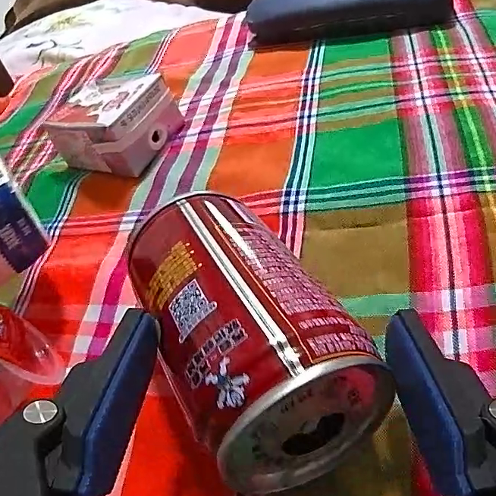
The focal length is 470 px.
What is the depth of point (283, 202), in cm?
20.4
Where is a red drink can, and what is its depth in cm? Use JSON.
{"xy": [255, 322], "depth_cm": 10.3}
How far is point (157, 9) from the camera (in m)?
0.69
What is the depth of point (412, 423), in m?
0.09
